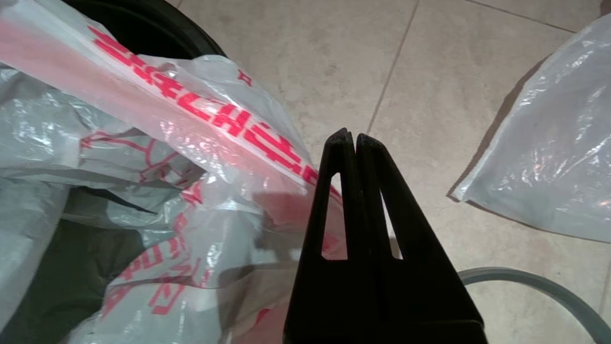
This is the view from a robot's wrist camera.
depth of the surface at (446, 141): 17.2 in
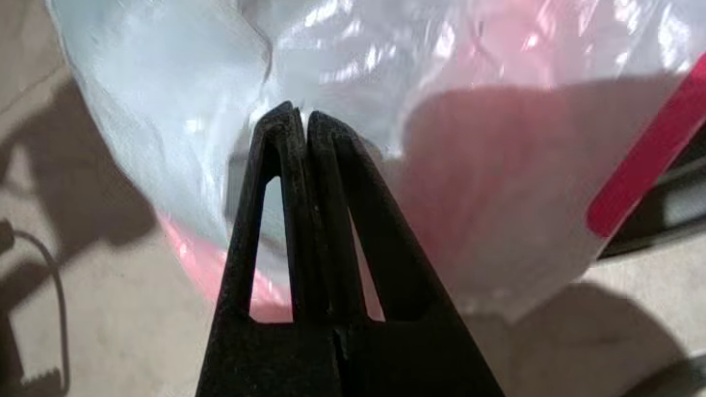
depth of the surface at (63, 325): 18.3 in
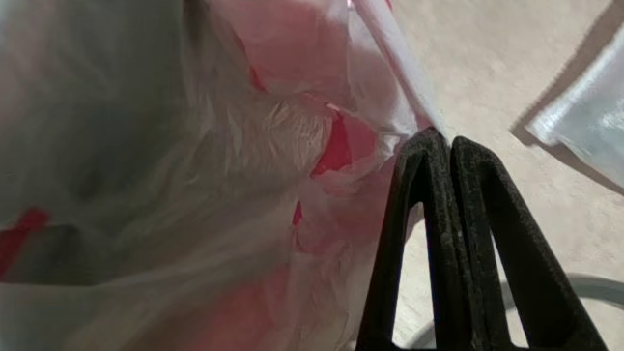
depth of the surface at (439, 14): 14.1 in
